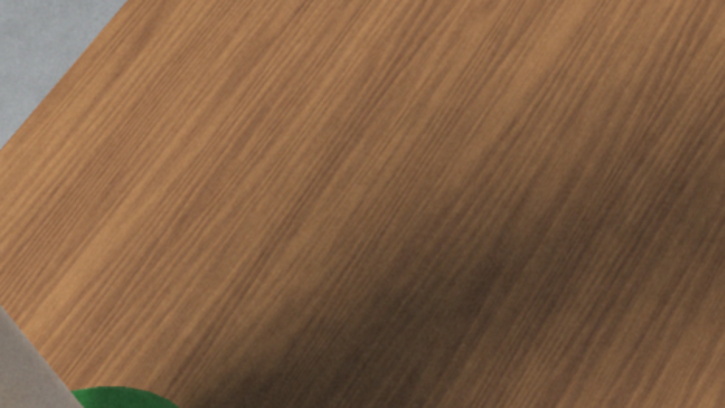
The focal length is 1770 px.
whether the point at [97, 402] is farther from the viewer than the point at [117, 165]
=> No
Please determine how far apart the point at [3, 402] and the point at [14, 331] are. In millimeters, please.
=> Around 28 mm
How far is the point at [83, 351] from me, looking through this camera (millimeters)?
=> Around 705 mm
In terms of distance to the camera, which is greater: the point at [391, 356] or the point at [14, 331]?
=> The point at [391, 356]
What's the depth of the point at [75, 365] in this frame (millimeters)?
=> Around 701 mm
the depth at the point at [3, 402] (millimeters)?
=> Around 529 mm
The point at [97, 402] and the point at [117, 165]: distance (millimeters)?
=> Around 174 mm
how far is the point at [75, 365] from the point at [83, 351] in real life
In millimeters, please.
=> Around 7 mm
